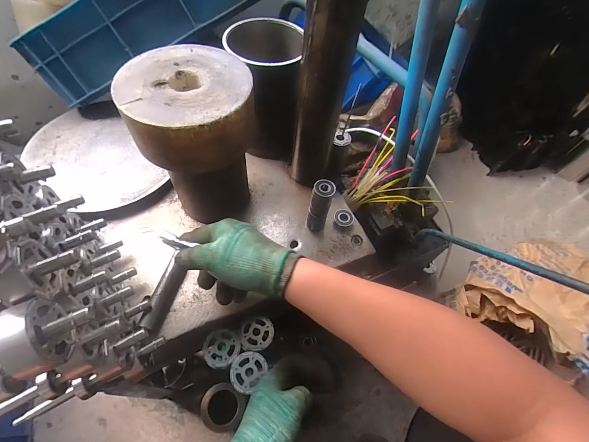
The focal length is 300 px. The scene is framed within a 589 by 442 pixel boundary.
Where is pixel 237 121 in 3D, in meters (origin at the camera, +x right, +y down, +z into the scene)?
(-0.061, -0.107, 0.322)

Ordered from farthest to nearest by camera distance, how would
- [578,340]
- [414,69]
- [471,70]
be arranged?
[471,70] → [578,340] → [414,69]

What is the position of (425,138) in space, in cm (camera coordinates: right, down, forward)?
(21.5, -13.5, 49.0)

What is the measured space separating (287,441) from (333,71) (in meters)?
0.42

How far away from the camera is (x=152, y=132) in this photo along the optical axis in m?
0.30

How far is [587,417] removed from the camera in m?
0.22

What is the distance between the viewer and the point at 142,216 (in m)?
0.49

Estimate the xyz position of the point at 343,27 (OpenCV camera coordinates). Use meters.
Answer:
(0.054, -0.212, 0.329)

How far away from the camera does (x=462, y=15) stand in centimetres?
35.7

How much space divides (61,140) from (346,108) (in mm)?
580

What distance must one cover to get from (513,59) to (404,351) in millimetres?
1386

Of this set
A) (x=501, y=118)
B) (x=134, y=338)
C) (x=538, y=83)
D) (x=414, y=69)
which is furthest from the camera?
(x=501, y=118)

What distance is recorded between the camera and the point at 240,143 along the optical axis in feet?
1.17

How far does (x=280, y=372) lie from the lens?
15.26 inches

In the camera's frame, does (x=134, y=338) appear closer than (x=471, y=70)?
Yes

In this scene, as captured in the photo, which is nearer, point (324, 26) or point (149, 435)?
point (324, 26)

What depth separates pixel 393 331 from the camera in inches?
11.01

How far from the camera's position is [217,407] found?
619mm

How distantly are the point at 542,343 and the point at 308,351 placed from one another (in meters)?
0.56

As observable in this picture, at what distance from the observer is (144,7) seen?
1.633 feet

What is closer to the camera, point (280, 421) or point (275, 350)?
point (280, 421)

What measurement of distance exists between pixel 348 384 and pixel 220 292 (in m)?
0.56
